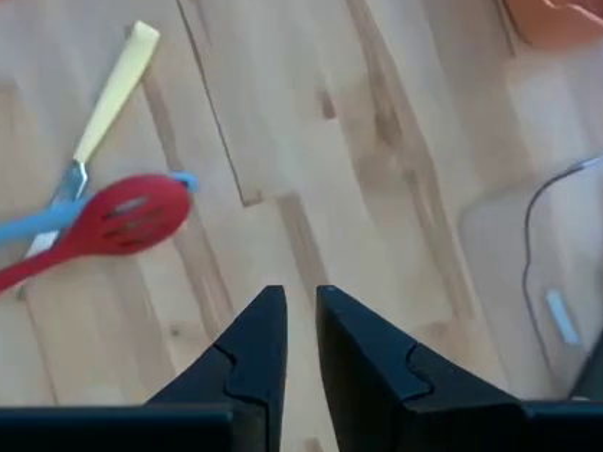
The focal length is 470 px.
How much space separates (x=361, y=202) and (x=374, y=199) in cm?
1.0

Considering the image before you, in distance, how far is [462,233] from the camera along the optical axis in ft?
1.21

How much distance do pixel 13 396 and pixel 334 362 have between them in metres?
0.35

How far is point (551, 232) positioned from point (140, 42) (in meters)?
0.34

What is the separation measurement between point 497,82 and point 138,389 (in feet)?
1.17

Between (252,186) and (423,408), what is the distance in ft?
0.99

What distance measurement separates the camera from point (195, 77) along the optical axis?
1.135 feet

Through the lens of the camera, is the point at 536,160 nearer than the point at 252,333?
No

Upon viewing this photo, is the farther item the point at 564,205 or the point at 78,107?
the point at 564,205

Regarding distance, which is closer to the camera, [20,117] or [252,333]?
[252,333]

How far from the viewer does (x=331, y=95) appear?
14.04 inches

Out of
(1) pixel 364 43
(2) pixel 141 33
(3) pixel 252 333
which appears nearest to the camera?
(3) pixel 252 333

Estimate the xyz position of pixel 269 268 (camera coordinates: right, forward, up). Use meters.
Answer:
(-0.025, 0.354, -0.032)

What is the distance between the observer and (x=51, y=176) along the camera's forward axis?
0.34m

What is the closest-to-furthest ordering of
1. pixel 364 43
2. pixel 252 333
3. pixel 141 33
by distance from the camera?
pixel 252 333, pixel 141 33, pixel 364 43

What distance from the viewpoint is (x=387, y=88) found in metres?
0.36

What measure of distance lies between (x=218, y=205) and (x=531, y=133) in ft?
0.80

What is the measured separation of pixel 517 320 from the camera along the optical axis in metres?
0.37

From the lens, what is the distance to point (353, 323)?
8.7cm

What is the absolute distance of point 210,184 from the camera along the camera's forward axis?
13.72 inches

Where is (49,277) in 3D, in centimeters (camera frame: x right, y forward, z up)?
(-18.8, 33.7, -3.8)

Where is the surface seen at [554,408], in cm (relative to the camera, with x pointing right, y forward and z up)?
(2.1, 3.9, -1.5)

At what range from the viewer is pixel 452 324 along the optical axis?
1.211ft
